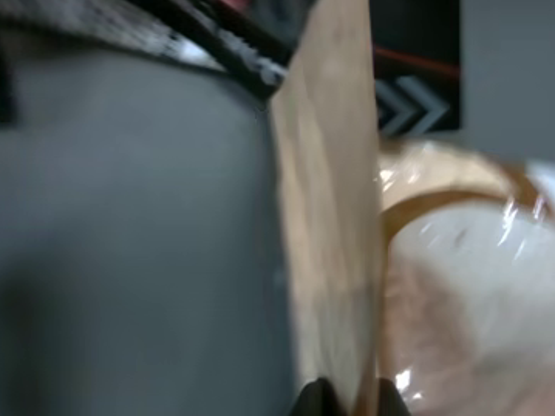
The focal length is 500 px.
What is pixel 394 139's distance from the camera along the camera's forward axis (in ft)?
0.445

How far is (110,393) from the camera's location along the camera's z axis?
5.10 inches

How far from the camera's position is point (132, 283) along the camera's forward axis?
0.129m

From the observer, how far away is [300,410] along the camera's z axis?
7.8cm

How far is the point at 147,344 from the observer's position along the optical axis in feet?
0.427

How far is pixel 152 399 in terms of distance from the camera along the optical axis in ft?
0.430

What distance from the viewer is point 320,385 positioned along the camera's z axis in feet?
0.289

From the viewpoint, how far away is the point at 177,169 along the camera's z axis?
130 millimetres

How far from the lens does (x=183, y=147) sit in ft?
0.427
